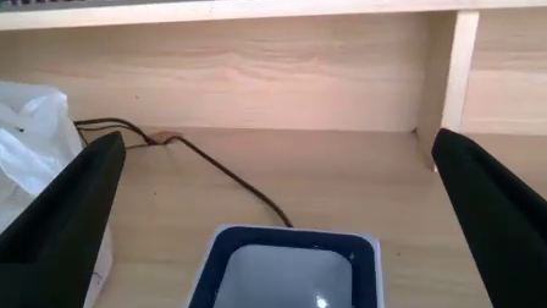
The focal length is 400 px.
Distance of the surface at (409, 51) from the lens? ~415 mm
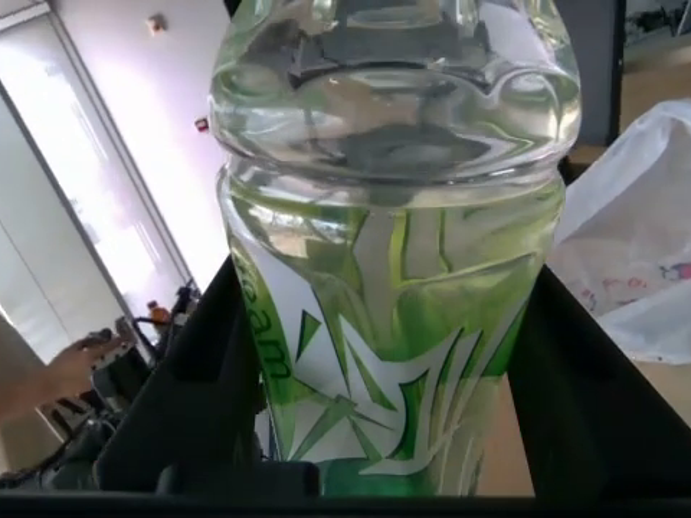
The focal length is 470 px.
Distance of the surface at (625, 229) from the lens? ~520 mm
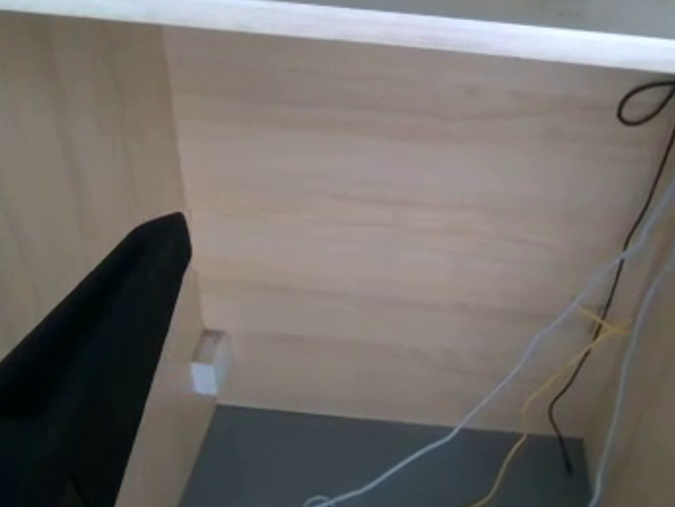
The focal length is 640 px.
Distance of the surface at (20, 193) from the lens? ~629 mm
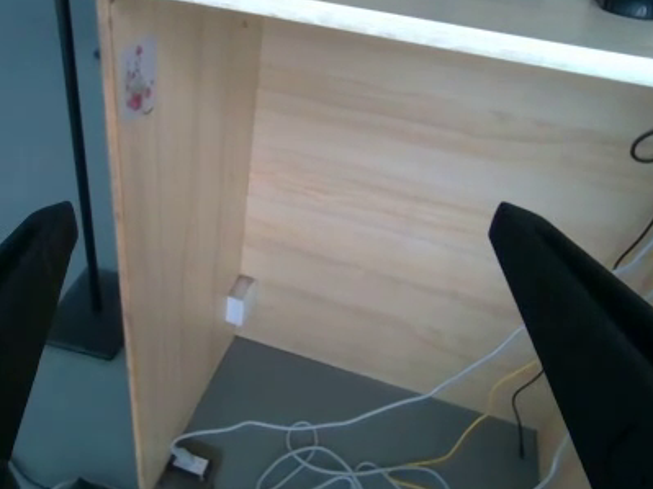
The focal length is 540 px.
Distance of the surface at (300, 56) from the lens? ~909 mm
